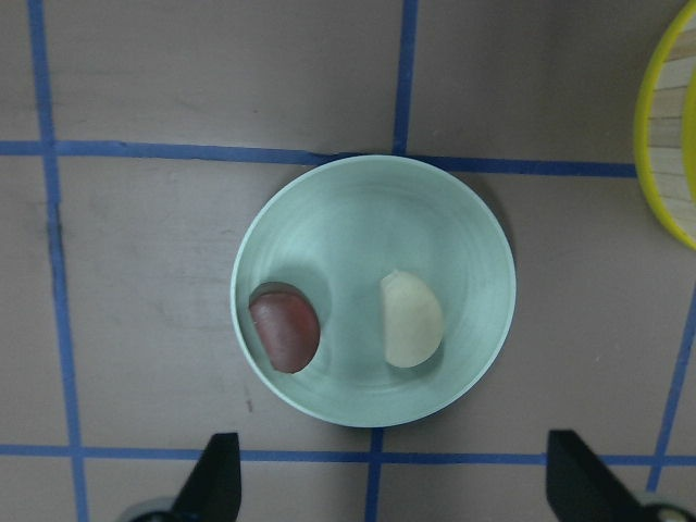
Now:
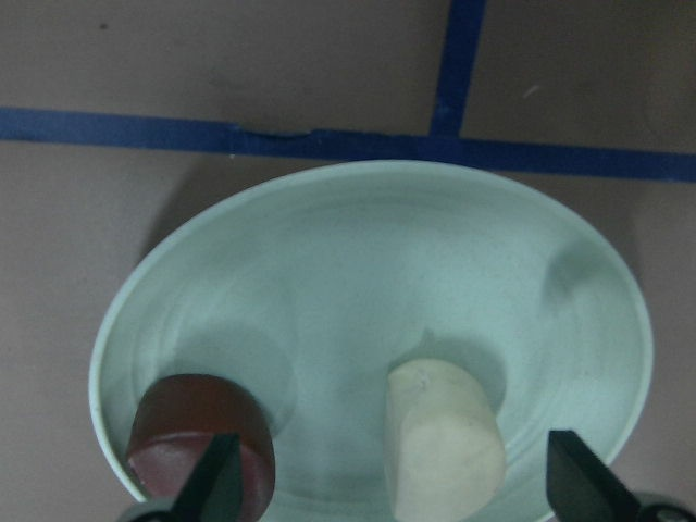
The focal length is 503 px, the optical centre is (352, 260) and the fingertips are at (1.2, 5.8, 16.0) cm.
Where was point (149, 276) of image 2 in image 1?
[264, 217]
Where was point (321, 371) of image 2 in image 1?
[345, 284]
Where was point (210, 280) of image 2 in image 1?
[290, 226]
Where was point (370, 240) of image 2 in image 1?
[367, 206]
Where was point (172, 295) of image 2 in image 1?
[271, 233]
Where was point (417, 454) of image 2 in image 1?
[393, 305]
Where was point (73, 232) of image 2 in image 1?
[230, 203]
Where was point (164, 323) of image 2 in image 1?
[266, 251]
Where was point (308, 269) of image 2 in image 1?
[337, 222]
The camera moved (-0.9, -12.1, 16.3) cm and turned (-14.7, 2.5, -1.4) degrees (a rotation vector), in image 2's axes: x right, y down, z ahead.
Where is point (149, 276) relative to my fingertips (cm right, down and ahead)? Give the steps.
In image 1: (264, 217)
Lens distortion: small
With the camera's turn undone = (264, 217) rotated by (14.7, -2.5, 1.4) degrees = (238, 77)
Shift in y = 77 - 276 = -199 px
Pixels from centre = 77 - 260 = -183 px
Depth = (focal length * move down - pixels from centre * move ahead) / shift = (503 * (-12.1) - (-183) * 16.3) / (-199) = (-6086.3 - (-2982.9)) / (-199) = -3103.4 / (-199) = 15.6 cm
Right of the camera = (x - centre x) * depth / focal length = (149 - 352) * 15.6 / 503 = -6.3 cm
Down from the camera = (y - centre y) * depth / focal length = (276 - 260) * 15.6 / 503 = 0.5 cm
From the fingertips = (right, down, depth) - fingertips = (-6.3, 0.5, 15.6) - (1.2, 5.8, 16.0) = (-7.5, -5.3, -0.4) cm
Would the fingertips close on that exact spot? no
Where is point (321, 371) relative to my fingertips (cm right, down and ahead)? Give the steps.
In image 1: (345, 284)
Lens distortion: small
With the camera's turn undone = (345, 284) rotated by (14.7, -2.5, 1.4) degrees = (324, 153)
Shift in y = 153 - 371 = -218 px
Pixels from centre = 153 - 260 = -107 px
Depth = (focal length * move down - pixels from centre * move ahead) / shift = (503 * (-12.1) - (-107) * 16.3) / (-218) = (-6086.3 - (-1744.1)) / (-218) = -4342.2 / (-218) = 19.9 cm
Right of the camera = (x - centre x) * depth / focal length = (321 - 352) * 19.9 / 503 = -1.2 cm
Down from the camera = (y - centre y) * depth / focal length = (371 - 260) * 19.9 / 503 = 4.4 cm
From the fingertips = (right, down, depth) - fingertips = (-1.2, 4.4, 19.9) - (1.2, 5.8, 16.0) = (-2.4, -1.4, 3.9) cm
Would the fingertips close on that exact spot? no
